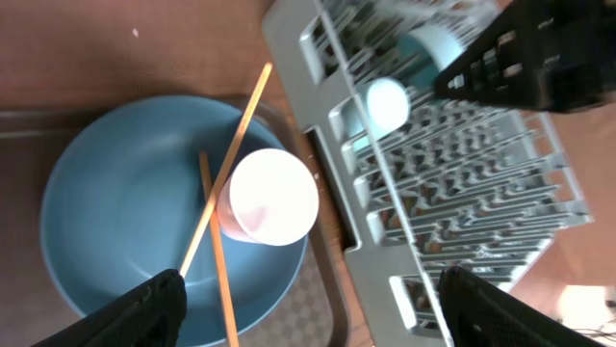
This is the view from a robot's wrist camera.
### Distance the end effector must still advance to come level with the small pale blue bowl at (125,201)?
About 154 millimeters.

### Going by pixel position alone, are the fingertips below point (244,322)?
No.

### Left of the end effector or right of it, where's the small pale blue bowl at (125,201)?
Pretty sure it's left.

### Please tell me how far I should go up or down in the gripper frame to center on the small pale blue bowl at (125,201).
Go 65 millimeters down.

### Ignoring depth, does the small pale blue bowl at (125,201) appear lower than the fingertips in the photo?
No.

